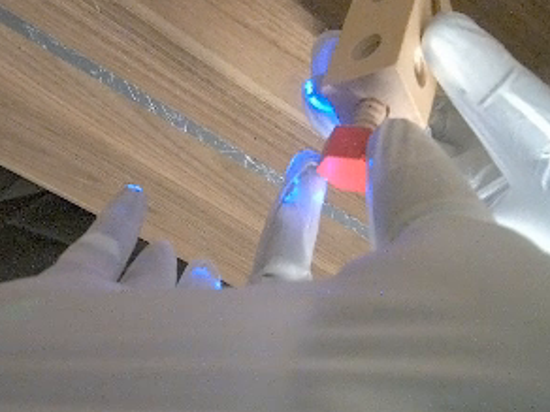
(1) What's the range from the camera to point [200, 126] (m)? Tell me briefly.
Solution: Maybe 0.39 metres.
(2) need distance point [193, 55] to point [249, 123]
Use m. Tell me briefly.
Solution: Around 0.07 metres.
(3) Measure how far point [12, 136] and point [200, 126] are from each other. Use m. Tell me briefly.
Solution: They're about 0.25 metres apart.
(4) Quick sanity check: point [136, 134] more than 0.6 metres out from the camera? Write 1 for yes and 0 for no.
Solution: 0
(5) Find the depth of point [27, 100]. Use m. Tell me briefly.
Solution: I'd estimate 0.42 metres.
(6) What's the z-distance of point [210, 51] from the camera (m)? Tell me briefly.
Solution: Approximately 0.33 metres.
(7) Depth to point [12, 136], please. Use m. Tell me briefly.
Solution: About 0.47 metres.
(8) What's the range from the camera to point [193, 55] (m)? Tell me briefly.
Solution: 0.34 metres or so.
